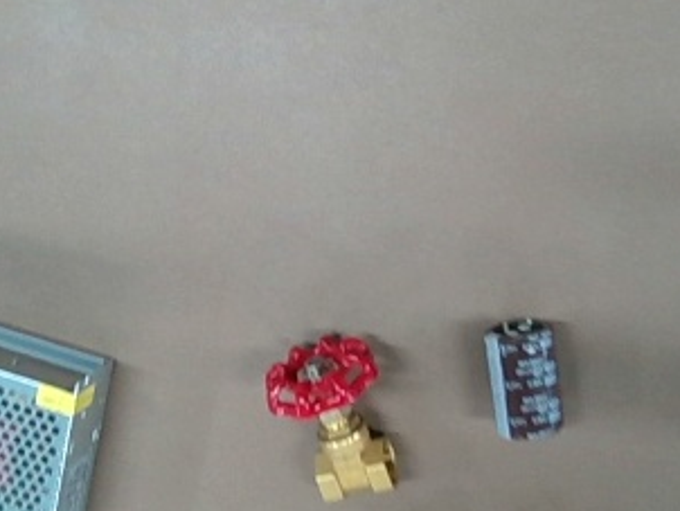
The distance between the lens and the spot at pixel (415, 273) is 39.8 centimetres.
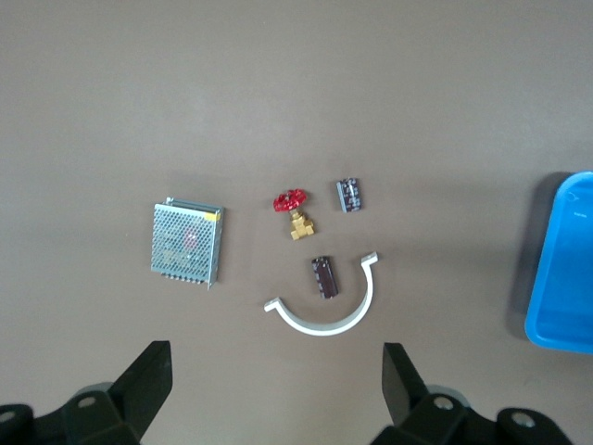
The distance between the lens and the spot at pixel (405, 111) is 52.1 centimetres.
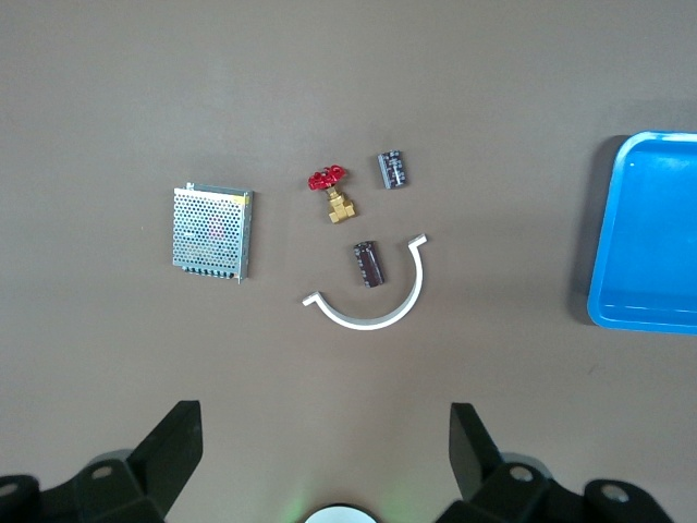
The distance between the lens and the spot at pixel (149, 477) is 11.5 centimetres.
